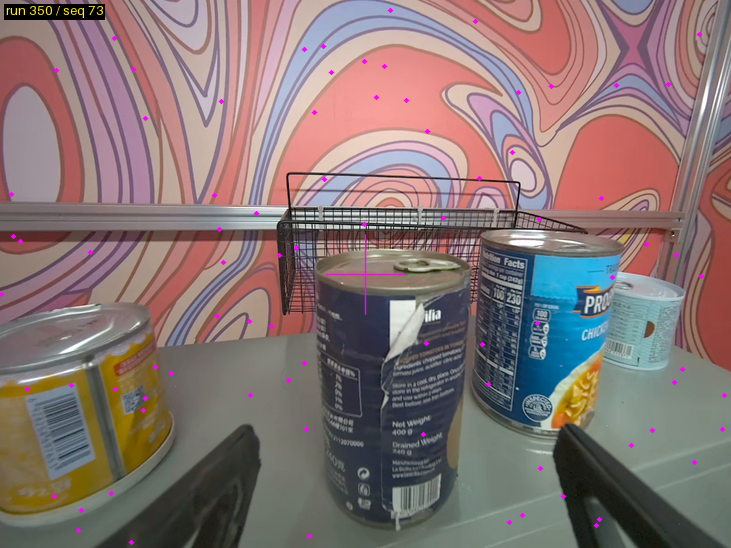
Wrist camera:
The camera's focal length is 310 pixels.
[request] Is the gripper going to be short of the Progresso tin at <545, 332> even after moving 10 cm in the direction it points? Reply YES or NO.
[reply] NO
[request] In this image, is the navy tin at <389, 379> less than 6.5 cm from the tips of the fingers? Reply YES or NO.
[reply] YES
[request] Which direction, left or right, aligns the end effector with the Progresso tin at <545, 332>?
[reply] right
